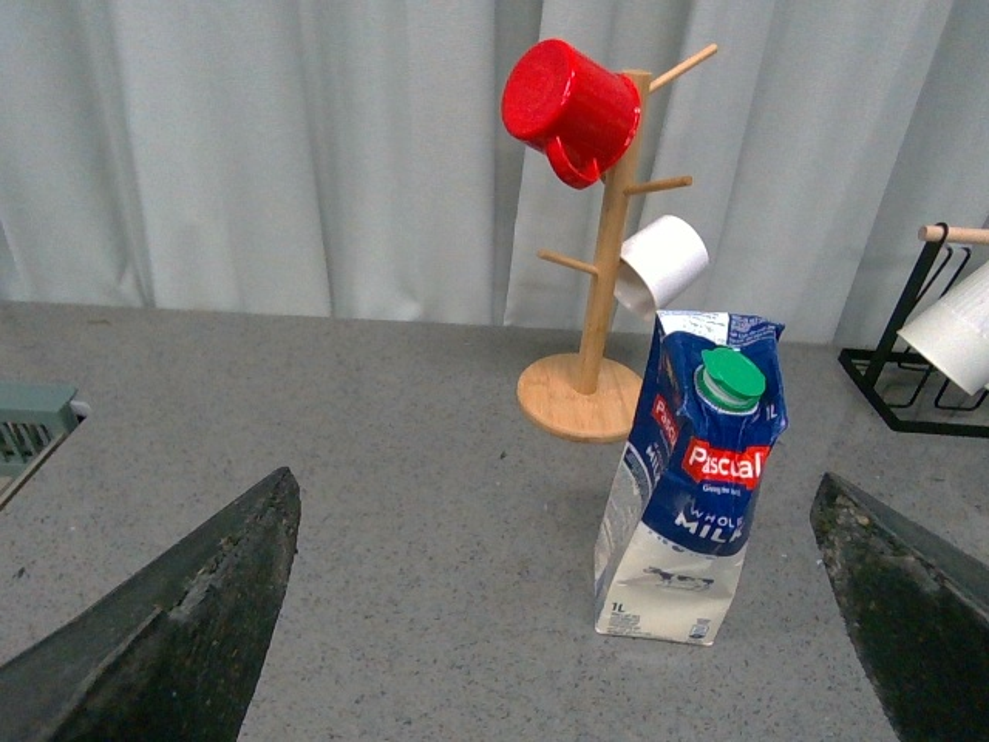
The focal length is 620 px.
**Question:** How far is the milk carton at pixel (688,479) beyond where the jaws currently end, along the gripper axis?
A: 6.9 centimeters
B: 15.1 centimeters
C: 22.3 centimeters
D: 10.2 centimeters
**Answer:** B

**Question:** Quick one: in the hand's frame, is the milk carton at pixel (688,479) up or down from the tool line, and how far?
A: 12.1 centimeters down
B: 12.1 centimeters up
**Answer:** A

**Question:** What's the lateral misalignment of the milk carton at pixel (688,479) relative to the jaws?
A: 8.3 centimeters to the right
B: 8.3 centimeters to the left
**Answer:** A

